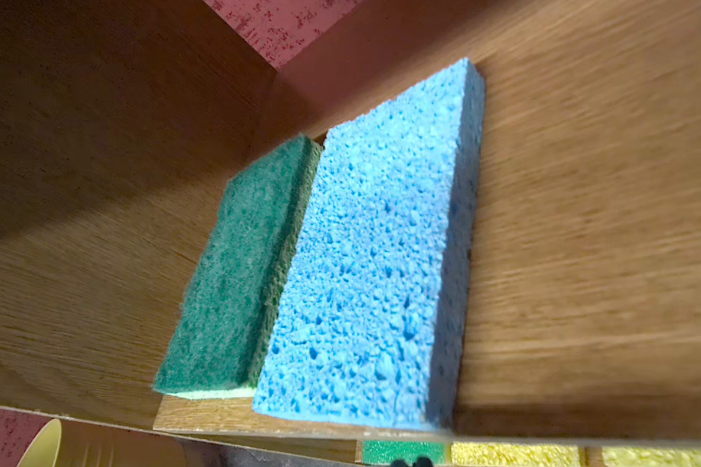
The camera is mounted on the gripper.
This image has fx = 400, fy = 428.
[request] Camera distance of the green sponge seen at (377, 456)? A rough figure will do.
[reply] 276 millimetres
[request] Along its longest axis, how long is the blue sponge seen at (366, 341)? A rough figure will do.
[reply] 114 millimetres
